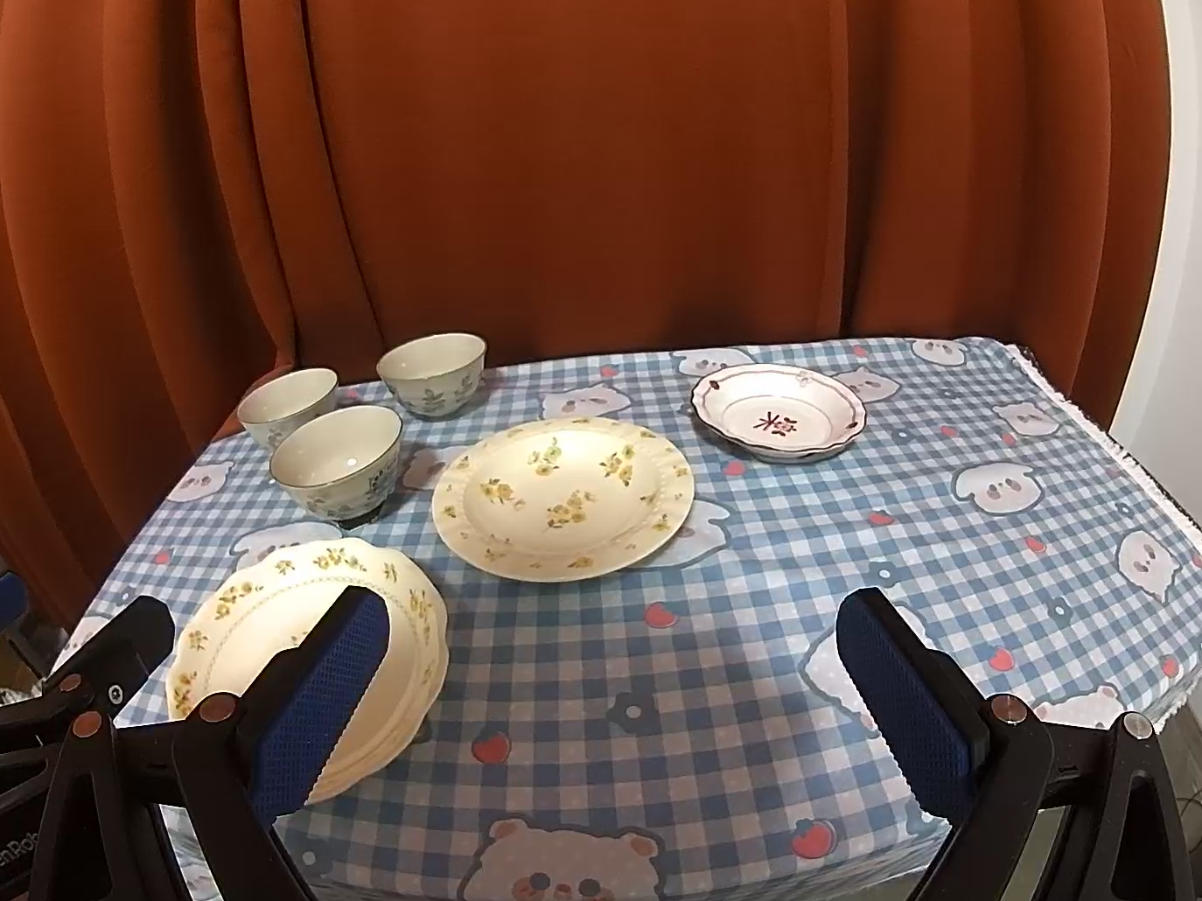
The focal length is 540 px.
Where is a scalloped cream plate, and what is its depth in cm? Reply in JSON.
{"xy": [555, 500], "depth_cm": 44.1}
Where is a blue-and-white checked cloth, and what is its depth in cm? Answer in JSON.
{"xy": [749, 785], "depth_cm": 23.6}
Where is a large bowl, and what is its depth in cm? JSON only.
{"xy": [317, 452], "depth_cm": 44.1}
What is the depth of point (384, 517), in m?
0.438
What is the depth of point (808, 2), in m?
0.417
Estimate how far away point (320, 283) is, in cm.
56.2
